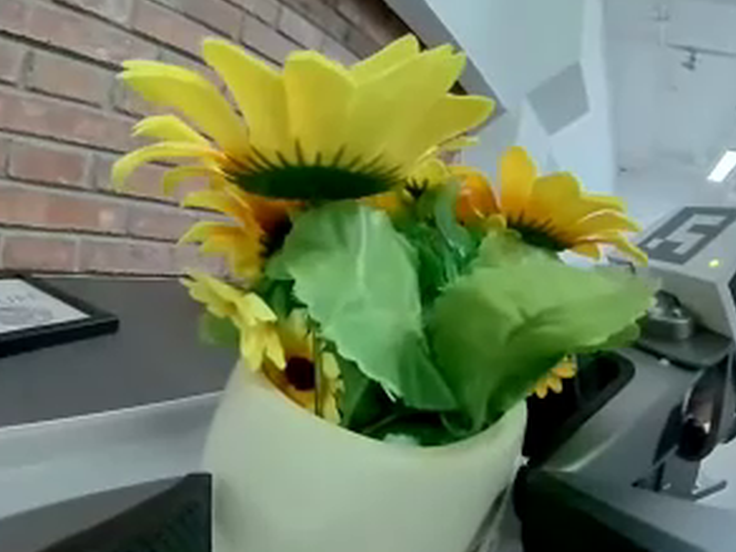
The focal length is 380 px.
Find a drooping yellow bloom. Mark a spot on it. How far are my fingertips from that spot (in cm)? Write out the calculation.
Where the fingertips would meet: at (395, 475), depth ≈ 11.0 cm
Drooping yellow bloom: at (245, 308), depth ≈ 7.9 cm
Forward = object depth - fingertip depth = 7.9 - 11.0 = -3.1 cm
Right of the fingertips ≈ -3.5 cm
Down from the fingertips ≈ -5.2 cm
Total distance = √(forward² + right² + down²) = √((-3.1)² + (-3.5)² + (-5.2)²) = 7.0 cm
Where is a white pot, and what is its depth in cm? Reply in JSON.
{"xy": [351, 548], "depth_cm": 7.3}
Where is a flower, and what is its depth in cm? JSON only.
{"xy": [323, 129], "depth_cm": 7.0}
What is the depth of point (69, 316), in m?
0.306
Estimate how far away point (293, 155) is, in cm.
7.3
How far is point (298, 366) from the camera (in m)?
0.084
